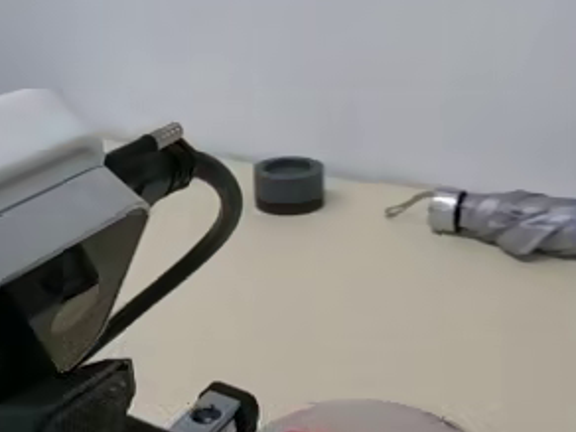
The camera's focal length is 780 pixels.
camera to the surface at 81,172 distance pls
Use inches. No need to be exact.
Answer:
5 in
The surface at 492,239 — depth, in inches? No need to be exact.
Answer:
25 in
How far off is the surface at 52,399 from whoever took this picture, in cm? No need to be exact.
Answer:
8 cm
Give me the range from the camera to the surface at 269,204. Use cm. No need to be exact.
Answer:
71 cm
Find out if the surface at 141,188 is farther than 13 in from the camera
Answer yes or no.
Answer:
no
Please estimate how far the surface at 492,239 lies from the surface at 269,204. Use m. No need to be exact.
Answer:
0.20 m
